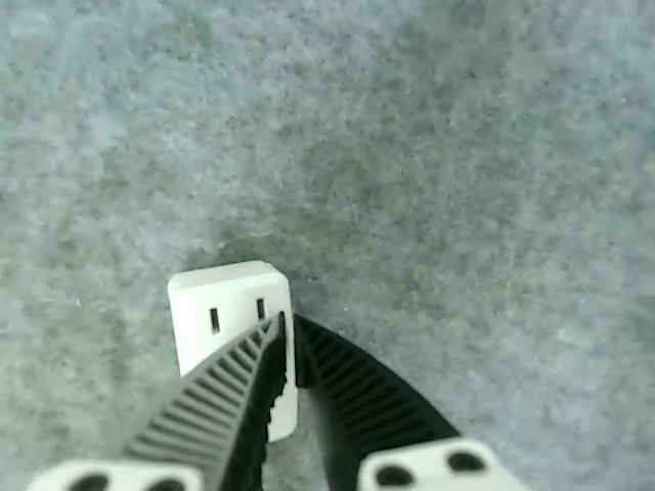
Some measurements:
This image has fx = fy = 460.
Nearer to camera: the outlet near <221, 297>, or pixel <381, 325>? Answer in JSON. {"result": "outlet near <221, 297>"}
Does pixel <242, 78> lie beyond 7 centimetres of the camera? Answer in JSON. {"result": true}
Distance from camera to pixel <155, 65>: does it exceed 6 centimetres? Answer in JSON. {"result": true}
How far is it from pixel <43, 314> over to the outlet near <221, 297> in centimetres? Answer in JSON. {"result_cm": 5.4}
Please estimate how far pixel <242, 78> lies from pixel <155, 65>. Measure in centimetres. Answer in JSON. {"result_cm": 2.2}
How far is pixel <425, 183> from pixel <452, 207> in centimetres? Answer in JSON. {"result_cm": 1.1}
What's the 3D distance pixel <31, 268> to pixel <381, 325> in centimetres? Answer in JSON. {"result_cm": 9.9}
